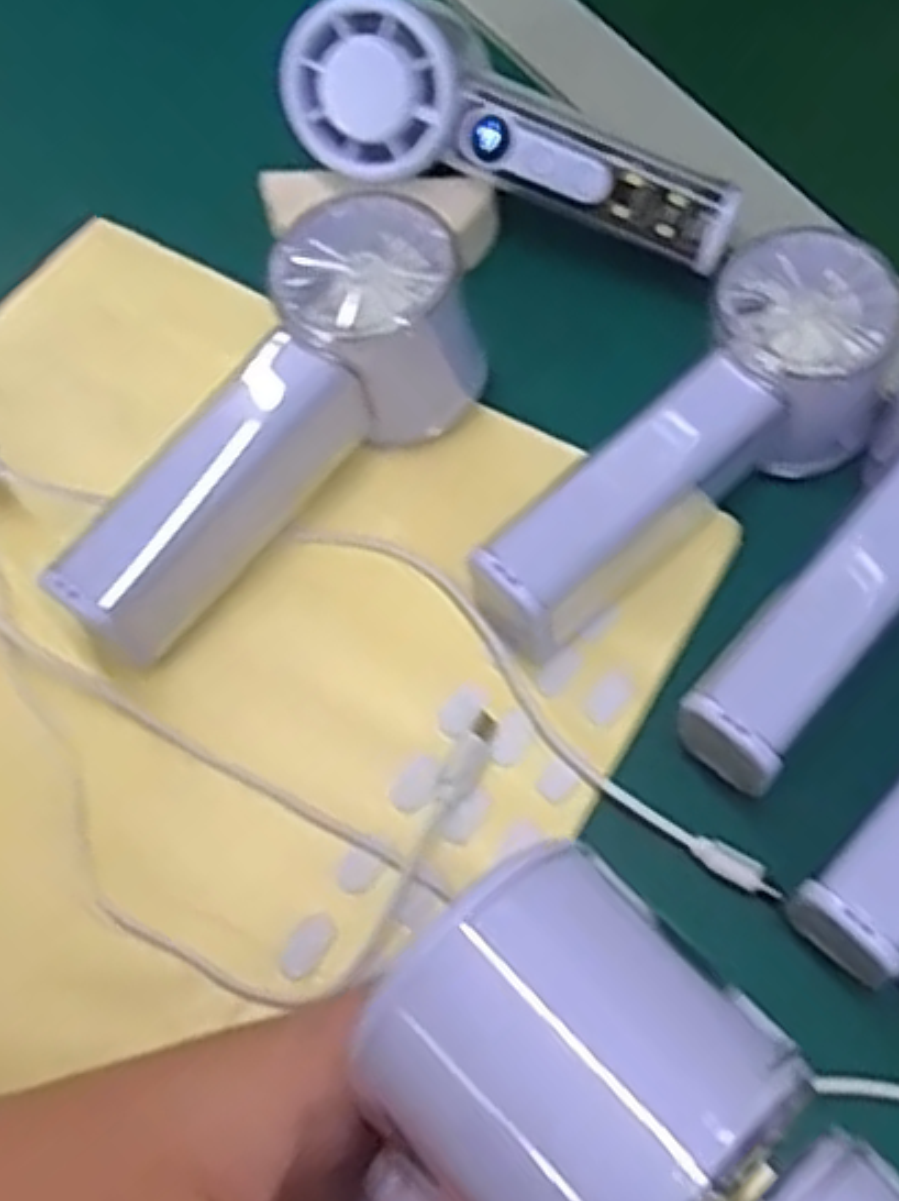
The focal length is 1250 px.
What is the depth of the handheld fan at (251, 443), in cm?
37.0
